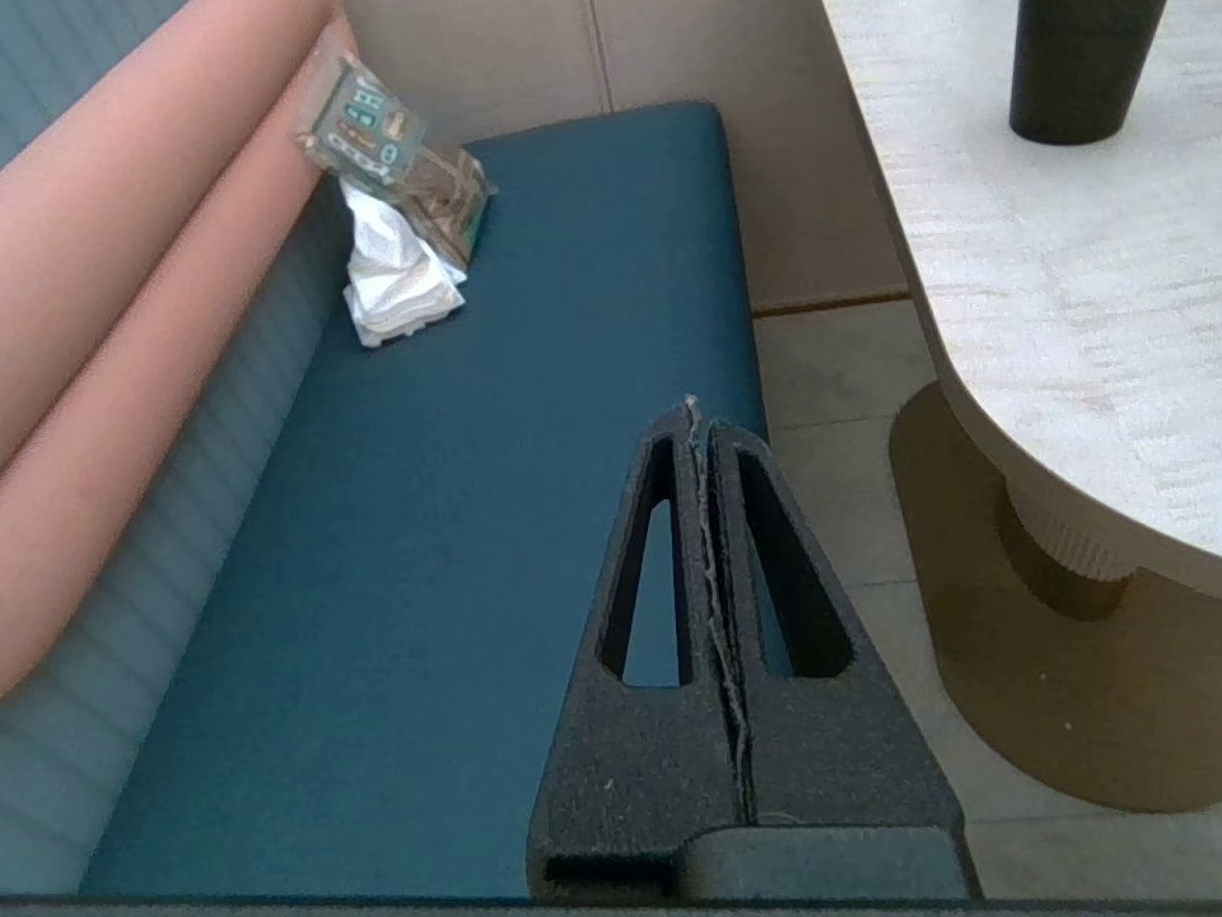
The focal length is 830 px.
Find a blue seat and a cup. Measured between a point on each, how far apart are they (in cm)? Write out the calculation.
Blue seat: pixel (337, 772), depth ≈ 63.8 cm
Cup: pixel (1083, 40), depth ≈ 42.9 cm
Difference in the image plane ≈ 65.1 cm
Depth difference = 63.8 - 42.9 = 20.9 cm
Distance = √(difference in the image plane² + depth difference²) = √(65.1² + 20.9²) = 68.4 cm
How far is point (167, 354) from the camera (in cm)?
70.8
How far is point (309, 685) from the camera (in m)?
0.700
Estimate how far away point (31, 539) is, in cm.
55.0
